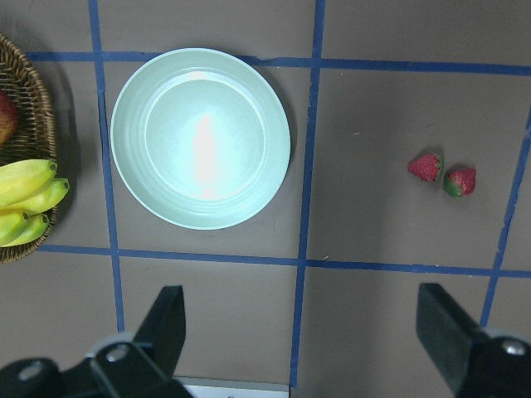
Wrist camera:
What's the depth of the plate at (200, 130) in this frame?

Roughly 436 millimetres from the viewpoint.

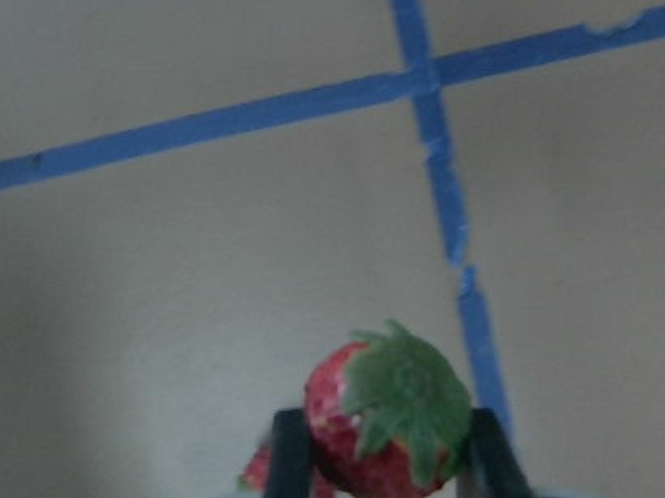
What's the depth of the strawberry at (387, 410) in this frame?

Roughly 149 millimetres from the viewpoint.

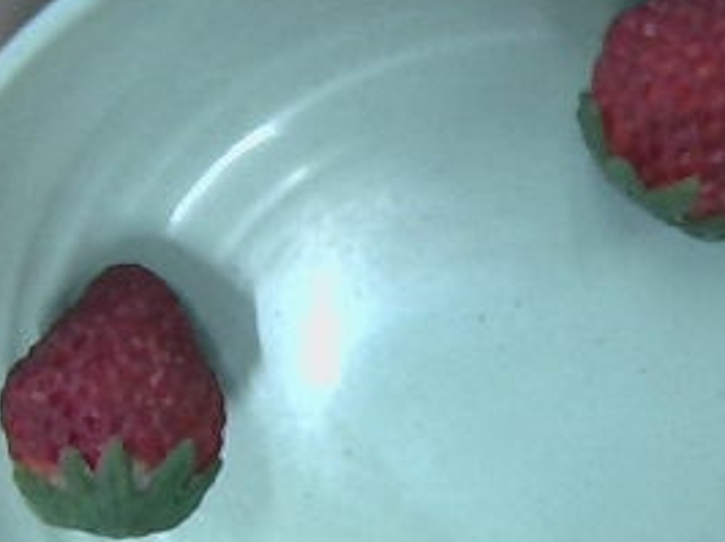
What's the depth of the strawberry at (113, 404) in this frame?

Roughly 174 millimetres from the viewpoint.

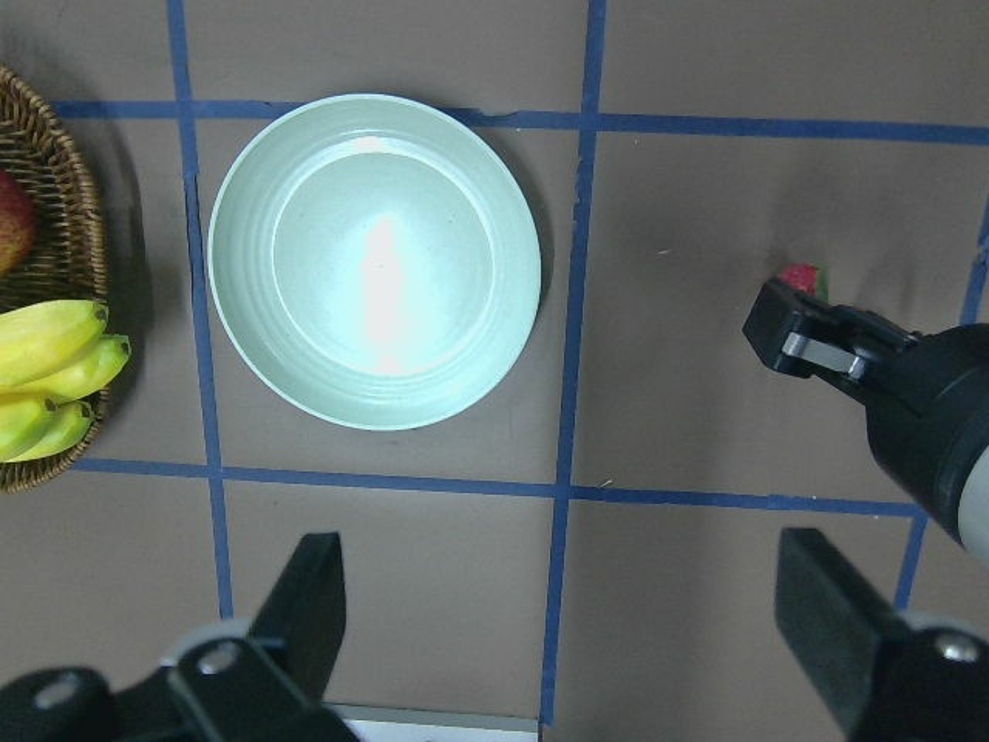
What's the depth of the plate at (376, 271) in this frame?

Roughly 442 millimetres from the viewpoint.

